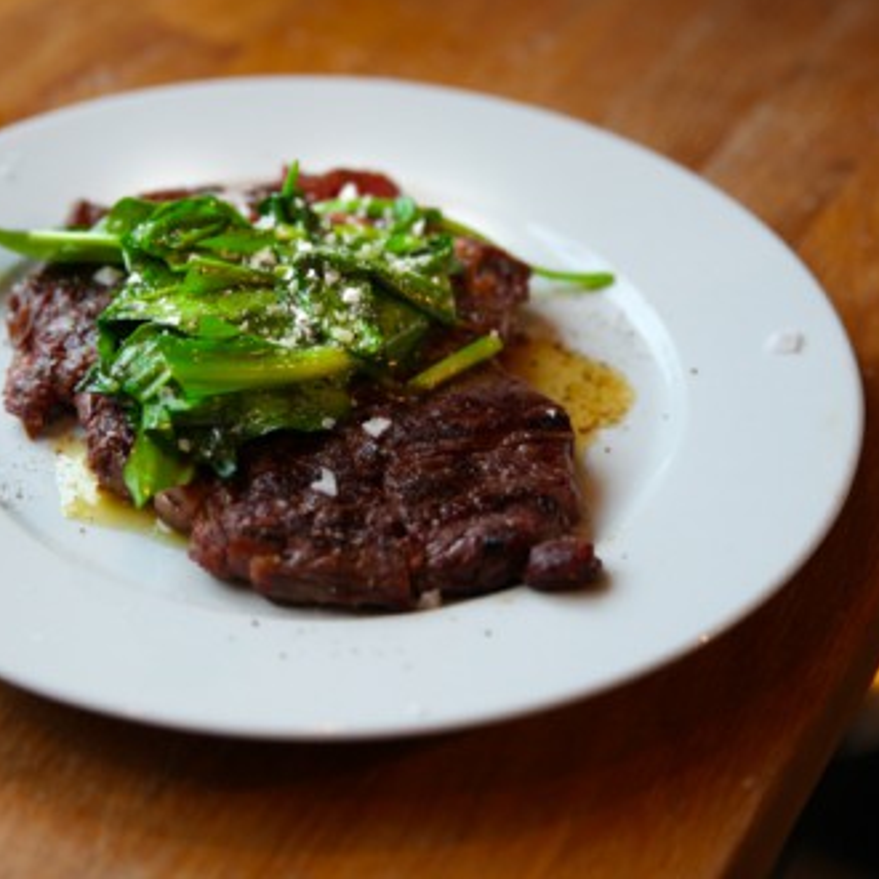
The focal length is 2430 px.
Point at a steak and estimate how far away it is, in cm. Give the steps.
Pixel: (355, 475)
Edge pixels: (9, 374), (579, 518)
Size in pixels = √((579 − 9)² + (518 − 374)²) = 588 px
Physical size ≈ 14.3 cm
Distance from the camera = focal length × physical size ÷ size in pixels = 2430 × 14.3 ÷ 588 = 59.1 cm
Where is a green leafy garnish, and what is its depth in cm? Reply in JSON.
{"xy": [262, 315], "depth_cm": 61.8}
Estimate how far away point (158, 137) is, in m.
0.719
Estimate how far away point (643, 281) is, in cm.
67.2
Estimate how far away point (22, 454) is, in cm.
62.0
